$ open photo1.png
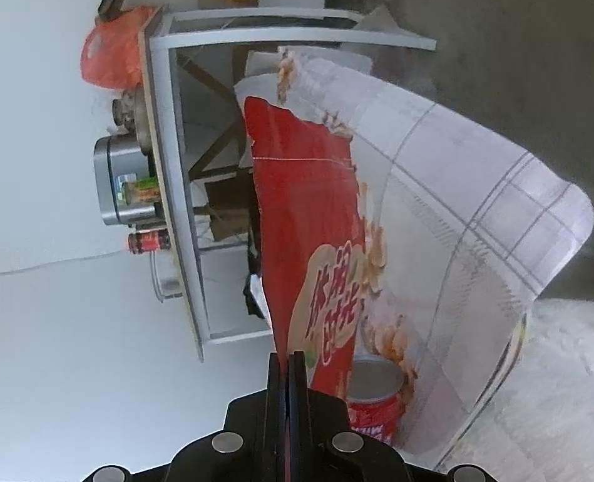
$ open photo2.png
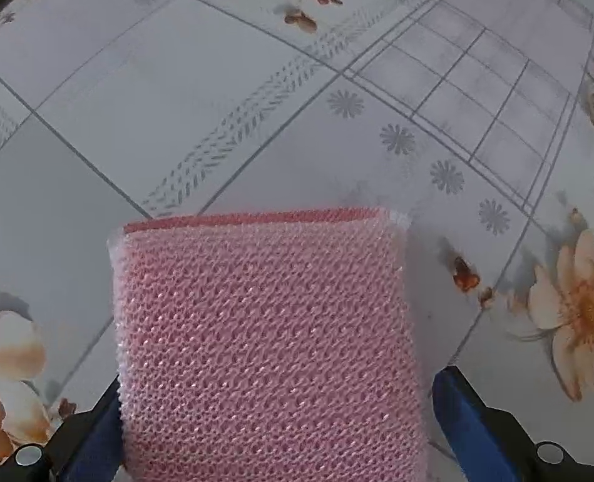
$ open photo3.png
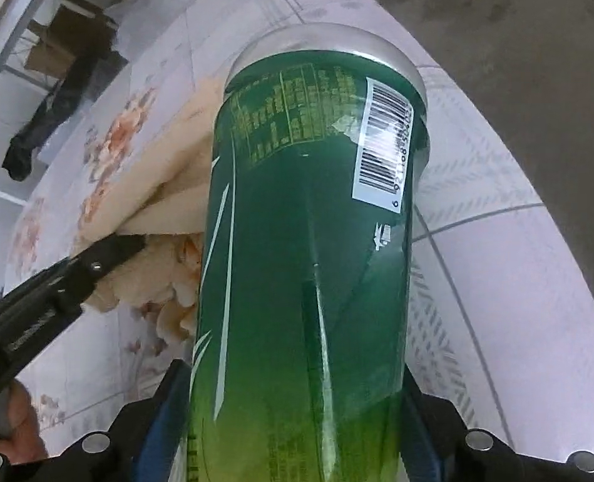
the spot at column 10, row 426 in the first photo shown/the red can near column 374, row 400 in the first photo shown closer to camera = red can near column 374, row 400 in the first photo shown
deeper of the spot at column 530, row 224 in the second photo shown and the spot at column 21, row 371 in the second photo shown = spot at column 530, row 224 in the second photo shown
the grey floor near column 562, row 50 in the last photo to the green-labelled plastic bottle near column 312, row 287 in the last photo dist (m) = 0.8
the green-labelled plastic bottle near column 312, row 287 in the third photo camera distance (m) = 0.1
